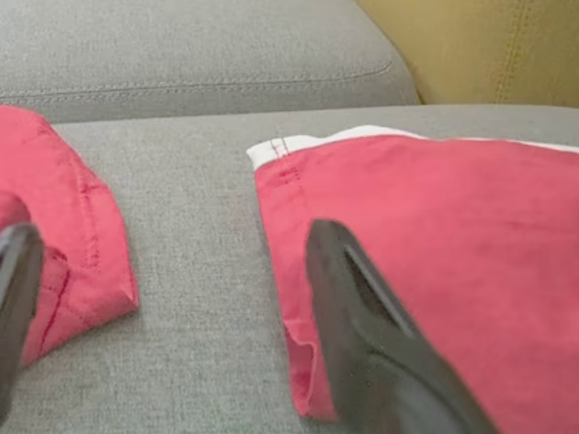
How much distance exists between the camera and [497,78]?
0.57 meters

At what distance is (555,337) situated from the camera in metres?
0.20

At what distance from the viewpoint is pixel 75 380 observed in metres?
0.20

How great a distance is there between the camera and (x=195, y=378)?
0.21 metres

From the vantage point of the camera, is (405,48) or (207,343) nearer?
(207,343)

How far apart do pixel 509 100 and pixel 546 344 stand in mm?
406

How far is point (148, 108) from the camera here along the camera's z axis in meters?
0.52

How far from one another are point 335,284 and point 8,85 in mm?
487

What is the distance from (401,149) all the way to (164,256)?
0.10 metres

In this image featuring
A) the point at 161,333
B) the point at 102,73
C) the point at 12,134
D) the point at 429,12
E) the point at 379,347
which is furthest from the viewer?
the point at 429,12

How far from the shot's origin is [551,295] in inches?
8.46

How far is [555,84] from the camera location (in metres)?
0.56

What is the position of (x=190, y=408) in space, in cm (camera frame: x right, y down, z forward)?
(-3.0, 5.9, 20.0)

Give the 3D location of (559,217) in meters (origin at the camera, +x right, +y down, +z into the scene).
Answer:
(0.089, 0.000, 0.239)

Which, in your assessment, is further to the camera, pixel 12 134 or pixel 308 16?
pixel 308 16

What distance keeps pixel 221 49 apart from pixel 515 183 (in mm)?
359

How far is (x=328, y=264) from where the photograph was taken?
99mm

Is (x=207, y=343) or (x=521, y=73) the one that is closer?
(x=207, y=343)

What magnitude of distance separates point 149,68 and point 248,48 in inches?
3.52

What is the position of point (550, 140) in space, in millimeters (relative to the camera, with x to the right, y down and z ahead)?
(148, -45, 409)

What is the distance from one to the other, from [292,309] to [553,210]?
10.0 centimetres

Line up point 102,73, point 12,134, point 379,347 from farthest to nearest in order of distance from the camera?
point 102,73 → point 12,134 → point 379,347

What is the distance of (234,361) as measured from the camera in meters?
0.22
